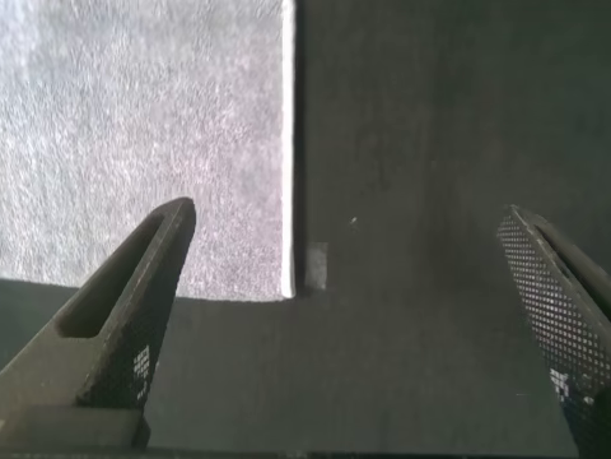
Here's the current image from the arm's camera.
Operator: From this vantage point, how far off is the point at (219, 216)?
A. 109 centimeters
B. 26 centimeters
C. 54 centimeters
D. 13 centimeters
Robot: B
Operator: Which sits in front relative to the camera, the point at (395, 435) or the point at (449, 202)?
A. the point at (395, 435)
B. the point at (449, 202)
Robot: B
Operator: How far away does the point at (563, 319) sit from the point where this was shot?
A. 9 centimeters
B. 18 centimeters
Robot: A
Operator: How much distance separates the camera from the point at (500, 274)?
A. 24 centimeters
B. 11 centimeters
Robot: A
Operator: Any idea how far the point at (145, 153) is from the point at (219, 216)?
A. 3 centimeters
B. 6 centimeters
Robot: B
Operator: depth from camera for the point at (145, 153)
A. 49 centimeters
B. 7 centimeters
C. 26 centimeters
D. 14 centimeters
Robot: C
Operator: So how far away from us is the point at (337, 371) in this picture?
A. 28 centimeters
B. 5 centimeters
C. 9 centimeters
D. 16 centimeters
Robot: A
